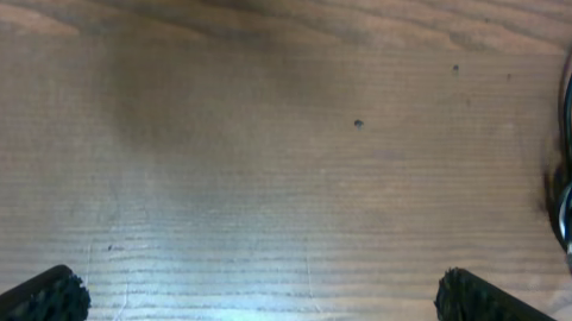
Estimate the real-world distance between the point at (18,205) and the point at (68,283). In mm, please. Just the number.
151
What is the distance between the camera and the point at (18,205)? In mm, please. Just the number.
208
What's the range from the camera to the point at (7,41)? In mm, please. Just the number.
203
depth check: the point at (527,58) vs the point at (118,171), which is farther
point at (527,58)
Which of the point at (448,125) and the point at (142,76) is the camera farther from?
point at (448,125)
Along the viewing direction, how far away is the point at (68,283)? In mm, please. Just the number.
93
